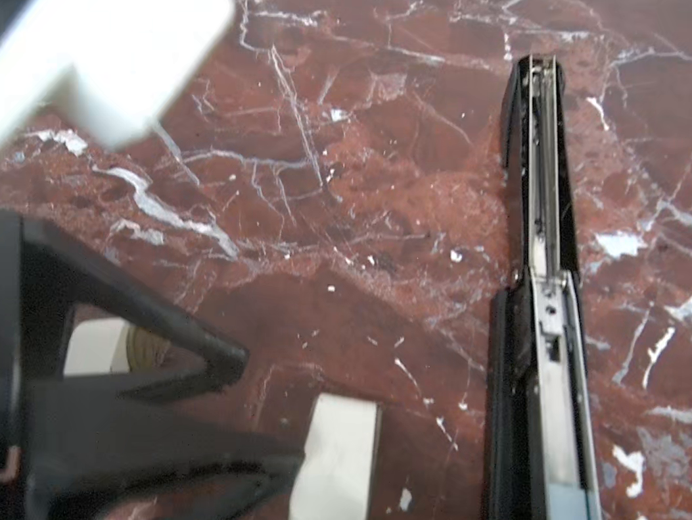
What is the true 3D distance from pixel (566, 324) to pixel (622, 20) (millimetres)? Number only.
250

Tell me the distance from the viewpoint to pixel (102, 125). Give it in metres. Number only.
0.062

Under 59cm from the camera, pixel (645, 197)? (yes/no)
yes

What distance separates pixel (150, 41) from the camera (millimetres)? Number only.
61

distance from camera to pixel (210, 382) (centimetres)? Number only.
15.4

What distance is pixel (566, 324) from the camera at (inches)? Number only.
7.1

